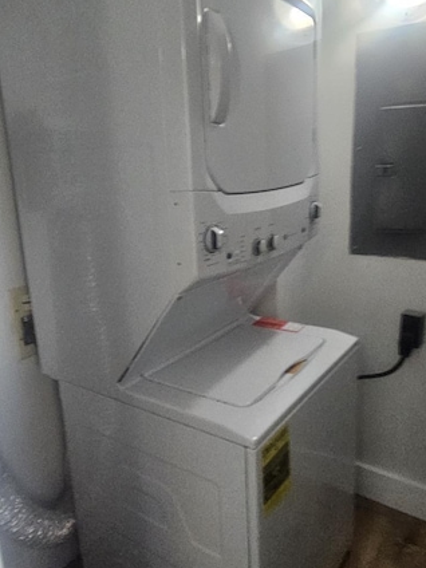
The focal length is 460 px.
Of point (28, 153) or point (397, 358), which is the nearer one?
point (28, 153)

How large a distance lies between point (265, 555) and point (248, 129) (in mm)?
1087

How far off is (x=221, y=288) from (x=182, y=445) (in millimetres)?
470

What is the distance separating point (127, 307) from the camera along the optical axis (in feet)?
3.98

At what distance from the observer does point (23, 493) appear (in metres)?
1.58

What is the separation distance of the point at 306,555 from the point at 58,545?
0.95 m

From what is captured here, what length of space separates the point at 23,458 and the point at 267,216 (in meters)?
1.22

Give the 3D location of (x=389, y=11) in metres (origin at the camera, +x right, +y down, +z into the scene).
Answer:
(0.65, -1.01, 1.68)

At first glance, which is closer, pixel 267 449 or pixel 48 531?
pixel 267 449

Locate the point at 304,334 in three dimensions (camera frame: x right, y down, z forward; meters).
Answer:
(0.33, 0.18, 1.64)

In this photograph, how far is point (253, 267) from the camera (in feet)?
4.31

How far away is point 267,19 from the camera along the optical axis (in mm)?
1161

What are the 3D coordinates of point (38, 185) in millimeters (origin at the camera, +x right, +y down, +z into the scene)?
(-505, -285, 1314)

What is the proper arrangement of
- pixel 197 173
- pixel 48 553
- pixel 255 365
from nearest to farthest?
1. pixel 197 173
2. pixel 255 365
3. pixel 48 553

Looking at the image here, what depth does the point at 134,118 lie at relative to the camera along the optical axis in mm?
1047

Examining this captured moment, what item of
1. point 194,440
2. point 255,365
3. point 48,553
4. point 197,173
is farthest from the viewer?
point 48,553

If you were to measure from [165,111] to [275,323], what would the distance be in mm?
975

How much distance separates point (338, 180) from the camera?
1925mm

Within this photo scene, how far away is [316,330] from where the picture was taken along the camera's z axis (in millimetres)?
1676

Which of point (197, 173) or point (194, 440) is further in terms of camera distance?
point (194, 440)

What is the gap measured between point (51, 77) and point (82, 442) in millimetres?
1106

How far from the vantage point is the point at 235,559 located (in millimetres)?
1195

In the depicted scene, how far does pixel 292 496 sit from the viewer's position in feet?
4.22
